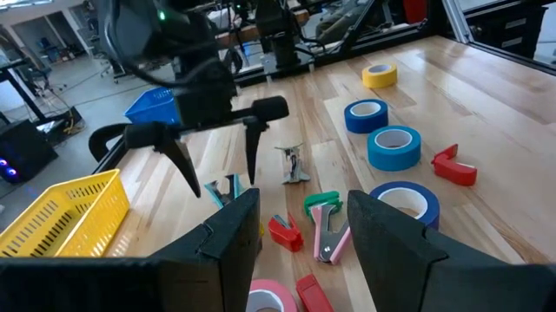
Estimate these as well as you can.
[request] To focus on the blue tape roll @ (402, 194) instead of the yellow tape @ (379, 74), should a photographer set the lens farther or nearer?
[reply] Nearer.
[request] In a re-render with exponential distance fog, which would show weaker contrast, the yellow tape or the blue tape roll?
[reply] The yellow tape.
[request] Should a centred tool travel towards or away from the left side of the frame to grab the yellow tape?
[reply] Away from.
